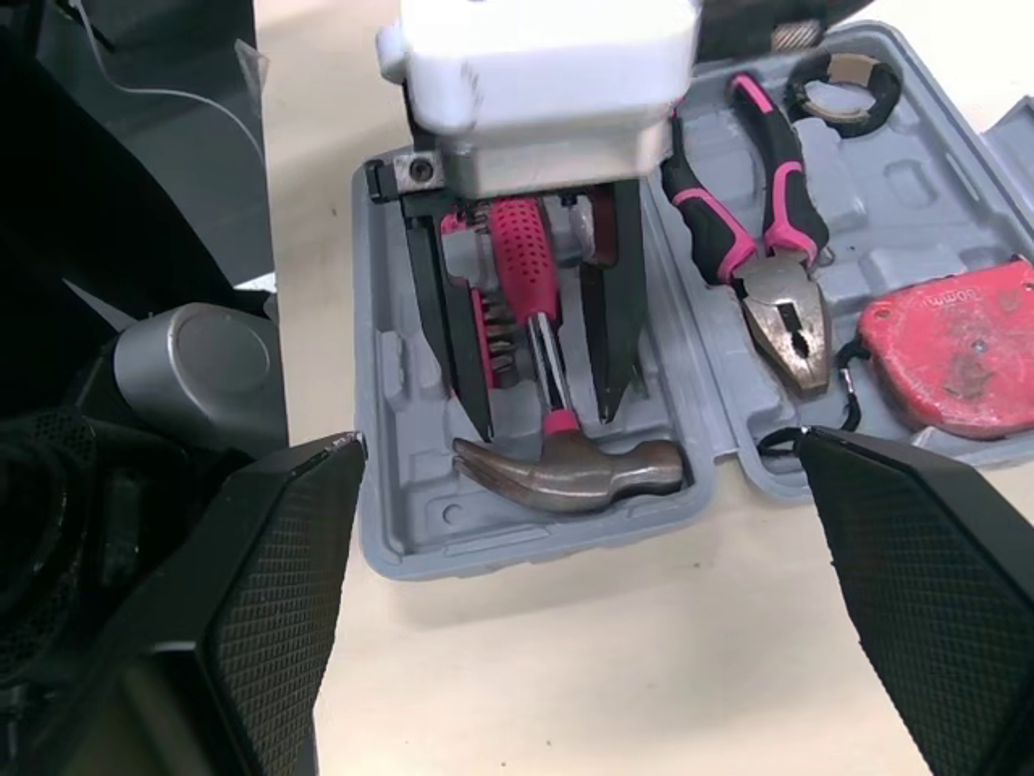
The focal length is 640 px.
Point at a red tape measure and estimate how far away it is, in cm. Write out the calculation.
Location: (955, 330)
Edge pixels: (940, 278), (982, 439)
Apparent size = sqrt((982 - 940)^2 + (439 - 278)^2) = 166 px
Real size ≈ 5.5 cm
Distance from the camera = focal length * real size / apparent size = 640 * 5.5 / 166 = 21.2 cm
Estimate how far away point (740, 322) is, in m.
0.223
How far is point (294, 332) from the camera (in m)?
0.288
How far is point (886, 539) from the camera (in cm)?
7.8
